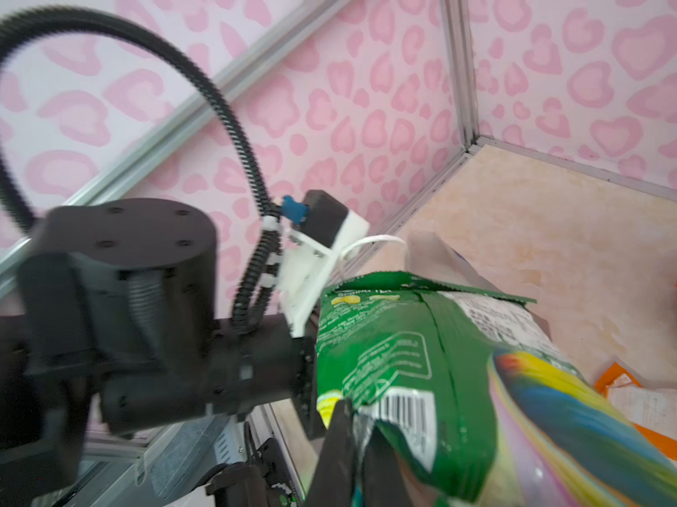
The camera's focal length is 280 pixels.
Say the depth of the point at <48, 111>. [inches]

14.0 inches

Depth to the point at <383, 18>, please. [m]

0.491 meters

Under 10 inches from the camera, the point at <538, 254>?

no

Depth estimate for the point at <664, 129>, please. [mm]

396 millimeters

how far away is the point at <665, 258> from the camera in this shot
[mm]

377 millimeters

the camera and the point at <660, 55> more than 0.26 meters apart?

yes

